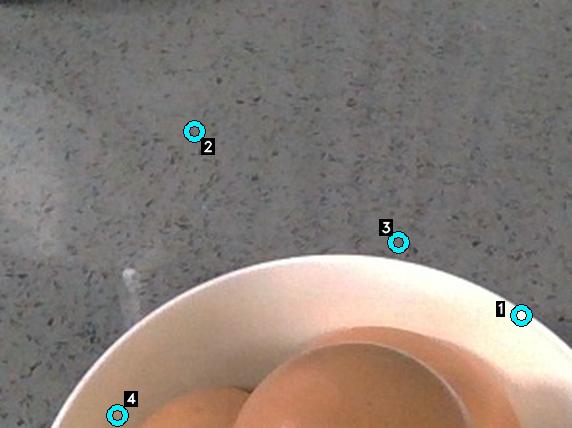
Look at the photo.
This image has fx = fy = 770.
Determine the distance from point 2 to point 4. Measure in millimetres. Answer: about 145 millimetres
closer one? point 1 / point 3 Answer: point 1
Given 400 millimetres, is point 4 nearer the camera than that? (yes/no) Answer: yes
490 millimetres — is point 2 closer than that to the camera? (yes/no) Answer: yes
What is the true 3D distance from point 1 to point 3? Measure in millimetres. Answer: about 84 millimetres
